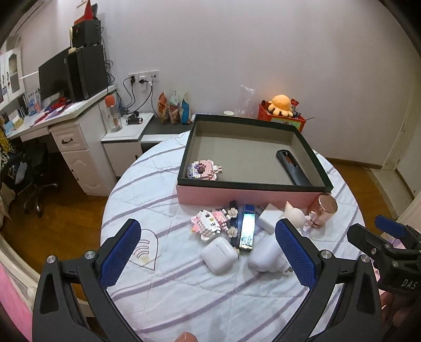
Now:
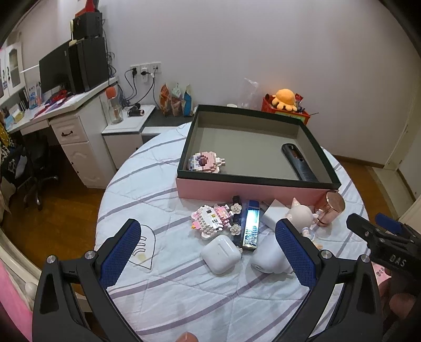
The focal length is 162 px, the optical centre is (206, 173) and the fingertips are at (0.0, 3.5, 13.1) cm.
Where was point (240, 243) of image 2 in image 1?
[237, 244]
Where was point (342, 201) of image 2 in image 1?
[334, 203]
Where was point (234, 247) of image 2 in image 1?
[232, 248]
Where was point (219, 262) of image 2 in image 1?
[218, 262]
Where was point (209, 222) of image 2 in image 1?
[207, 226]
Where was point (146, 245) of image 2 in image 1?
[149, 248]
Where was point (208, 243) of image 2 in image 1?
[208, 245]
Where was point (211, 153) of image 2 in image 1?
[208, 161]
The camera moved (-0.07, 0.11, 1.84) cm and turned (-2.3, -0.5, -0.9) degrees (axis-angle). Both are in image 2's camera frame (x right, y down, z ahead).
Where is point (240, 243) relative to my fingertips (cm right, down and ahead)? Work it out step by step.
Same point in image 1: (237, 244)
Lens distortion: small
Corrected for the turn = (237, 244) rotated by (2.3, 0.5, 0.9) degrees = (237, 237)
Disparity in y = 237 - 243 = -6 px, too small to triangulate
Depth by eye ≈ 20.1 cm
Right of the camera ≈ 4.6 cm
Down from the camera ≈ 9.4 cm
Offset = (right, down, depth) - fingertips = (4.6, 9.4, 20.1) - (0.0, 3.5, 13.1) = (4.6, 5.9, 7.0) cm
If I closed now, would that point be between the fingertips? no
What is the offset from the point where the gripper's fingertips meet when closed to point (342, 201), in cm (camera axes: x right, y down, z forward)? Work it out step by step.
Same point in image 1: (334, 203)
Lens distortion: too large to triangulate
Depth by eye ≈ 20.1 cm
Right of the camera ≈ 23.2 cm
Down from the camera ≈ 4.8 cm
Offset = (right, down, depth) - fingertips = (23.2, 4.8, 20.1) - (0.0, 3.5, 13.1) = (23.2, 1.3, 7.0) cm
If I closed now, would that point be between the fingertips? no
